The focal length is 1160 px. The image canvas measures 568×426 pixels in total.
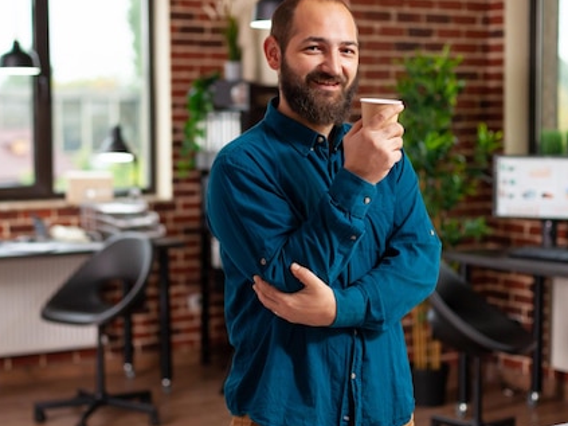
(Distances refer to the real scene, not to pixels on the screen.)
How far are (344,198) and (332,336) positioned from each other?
31cm

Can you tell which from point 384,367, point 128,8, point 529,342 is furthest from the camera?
point 128,8

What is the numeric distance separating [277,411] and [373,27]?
12.7 ft

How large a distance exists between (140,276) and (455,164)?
5.54 ft

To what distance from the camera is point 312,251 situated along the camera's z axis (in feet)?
7.12

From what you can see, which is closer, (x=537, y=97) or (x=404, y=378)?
(x=404, y=378)

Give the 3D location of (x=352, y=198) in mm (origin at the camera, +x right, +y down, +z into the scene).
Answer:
(126, -27, 2140)

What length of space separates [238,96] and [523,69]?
1559 millimetres

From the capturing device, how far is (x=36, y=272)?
21.1 feet

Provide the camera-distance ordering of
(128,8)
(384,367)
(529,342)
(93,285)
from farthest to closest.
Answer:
(128,8)
(93,285)
(529,342)
(384,367)

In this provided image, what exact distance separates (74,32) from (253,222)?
484 cm

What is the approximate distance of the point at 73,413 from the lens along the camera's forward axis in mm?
5810

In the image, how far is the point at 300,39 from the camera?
221cm

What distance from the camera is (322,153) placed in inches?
92.1

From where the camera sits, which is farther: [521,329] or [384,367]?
[521,329]

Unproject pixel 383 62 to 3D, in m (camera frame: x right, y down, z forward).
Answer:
(0.50, -0.76, 5.92)

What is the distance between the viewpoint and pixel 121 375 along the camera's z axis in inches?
264

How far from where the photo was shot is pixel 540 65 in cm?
630

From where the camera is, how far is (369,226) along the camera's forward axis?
2.34 meters

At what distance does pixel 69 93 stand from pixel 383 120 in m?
4.96

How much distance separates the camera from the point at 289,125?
2319 mm

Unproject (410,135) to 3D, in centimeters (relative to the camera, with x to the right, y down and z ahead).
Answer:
(61, -38, 566)

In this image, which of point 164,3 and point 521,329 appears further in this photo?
point 164,3
